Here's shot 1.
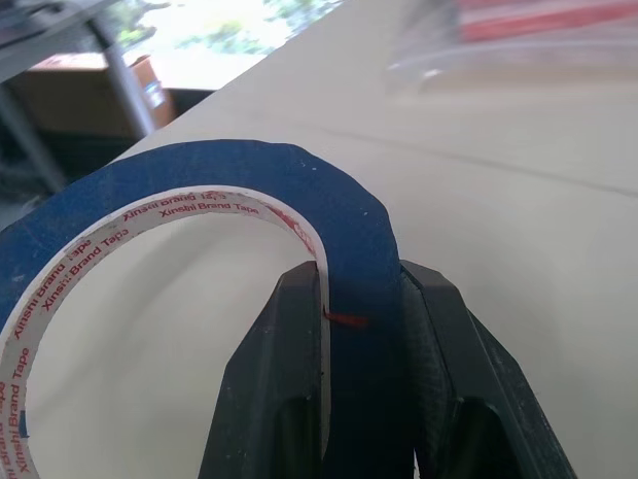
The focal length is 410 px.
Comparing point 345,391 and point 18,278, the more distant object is point 18,278.
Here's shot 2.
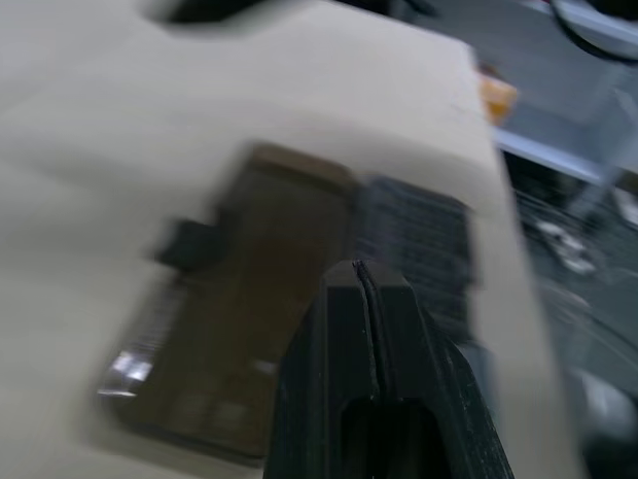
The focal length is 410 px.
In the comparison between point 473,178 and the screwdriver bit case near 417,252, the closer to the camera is the screwdriver bit case near 417,252.
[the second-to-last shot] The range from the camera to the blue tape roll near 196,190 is 113 millimeters.
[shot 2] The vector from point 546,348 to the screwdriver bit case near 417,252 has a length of 93 millimeters.
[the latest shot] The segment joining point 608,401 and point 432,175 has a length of 253 millimeters.
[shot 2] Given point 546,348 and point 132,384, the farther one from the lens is point 546,348.
